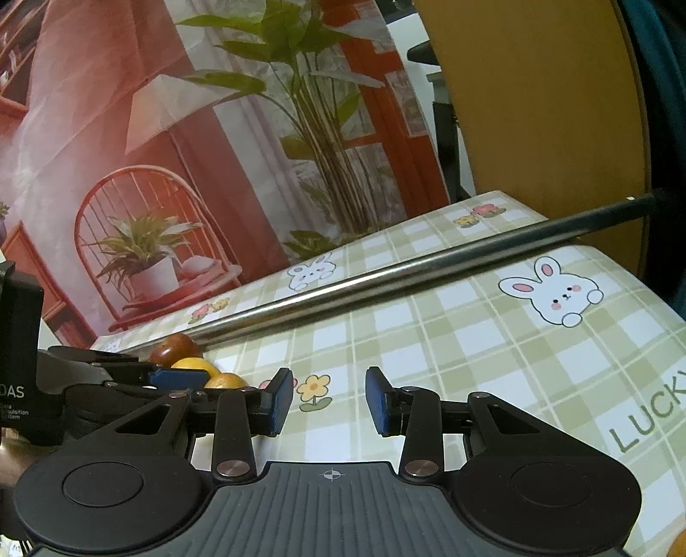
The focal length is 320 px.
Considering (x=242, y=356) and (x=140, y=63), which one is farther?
(x=140, y=63)

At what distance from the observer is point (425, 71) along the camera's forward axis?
68.5cm

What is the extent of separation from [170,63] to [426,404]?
2.370 ft

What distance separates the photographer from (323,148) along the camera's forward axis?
589 mm

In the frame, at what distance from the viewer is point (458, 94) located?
39.3cm

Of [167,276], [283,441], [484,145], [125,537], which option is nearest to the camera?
[125,537]

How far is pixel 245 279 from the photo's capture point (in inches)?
29.13

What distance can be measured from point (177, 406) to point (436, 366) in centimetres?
19.9

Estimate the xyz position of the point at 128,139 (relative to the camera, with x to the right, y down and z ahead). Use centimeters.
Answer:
(-43.8, -34.8, 53.1)

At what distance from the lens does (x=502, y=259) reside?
0.970 ft

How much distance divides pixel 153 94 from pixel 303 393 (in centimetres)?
64.9

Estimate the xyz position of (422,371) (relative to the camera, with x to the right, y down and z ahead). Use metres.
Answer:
(0.070, 0.054, 0.236)

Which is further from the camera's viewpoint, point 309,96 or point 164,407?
point 309,96

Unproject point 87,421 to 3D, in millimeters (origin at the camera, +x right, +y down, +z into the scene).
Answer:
(-131, 65, 127)

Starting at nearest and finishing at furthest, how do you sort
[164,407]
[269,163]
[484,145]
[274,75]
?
1. [164,407]
2. [484,145]
3. [274,75]
4. [269,163]

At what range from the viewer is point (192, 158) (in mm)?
578

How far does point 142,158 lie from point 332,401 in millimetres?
642

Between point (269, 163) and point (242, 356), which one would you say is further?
point (269, 163)

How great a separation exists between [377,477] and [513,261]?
0.303 meters

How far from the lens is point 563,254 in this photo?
265 mm

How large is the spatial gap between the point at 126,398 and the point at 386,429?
0.507 ft

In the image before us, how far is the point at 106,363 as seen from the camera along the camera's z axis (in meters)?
0.212

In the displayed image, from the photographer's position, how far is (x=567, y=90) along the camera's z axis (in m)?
0.249
